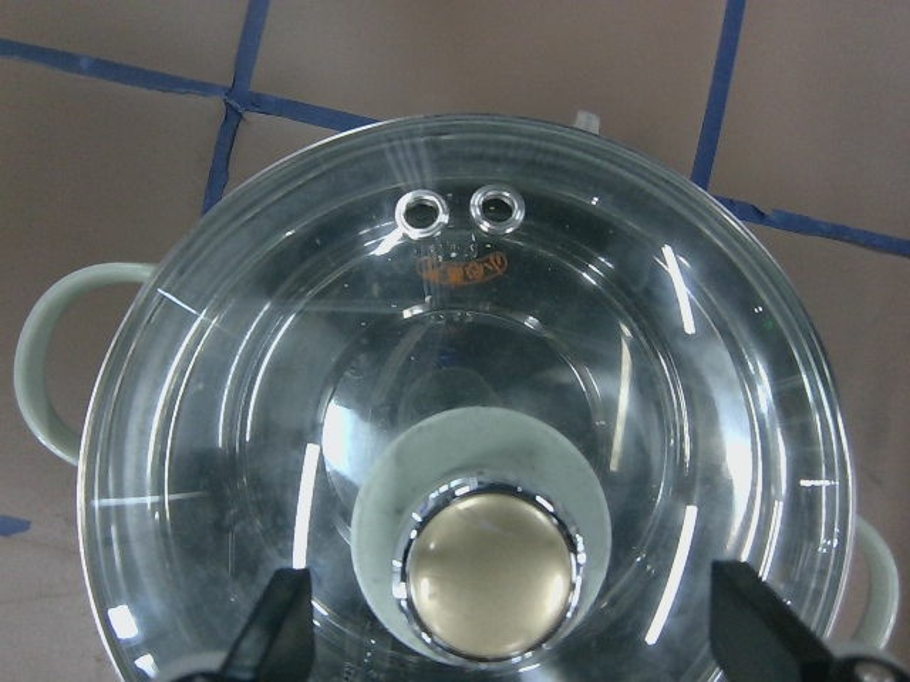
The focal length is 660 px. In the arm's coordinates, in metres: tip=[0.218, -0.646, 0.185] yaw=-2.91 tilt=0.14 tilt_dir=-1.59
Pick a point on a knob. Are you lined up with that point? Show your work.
Knob: pixel (492, 571)
Where the gripper would land: (508, 583)
Gap right in the picture ≈ -0.005 m
Gap up in the picture ≈ 0.007 m
Picture right, in the arm's axes = (cos(yaw), sin(yaw)) = (cos(-2.91), sin(-2.91)) = (-0.973, -0.230)
Picture up, in the arm's axes = (-sin(yaw), cos(yaw)) = (0.230, -0.973)
Move = gap right × picture right + gap up × picture up = -0.005 × (-0.973, -0.230) + 0.007 × (0.230, -0.973) = (0.006, -0.006) m
Goal = tip + move = (0.218, -0.646) + (0.006, -0.006) = (0.224, -0.652) m
Distance to move = √(0.006² + (-0.006)²) = 0.008 m
Lined up (within 0.02 m)? 0.008 < 0.02, so yes
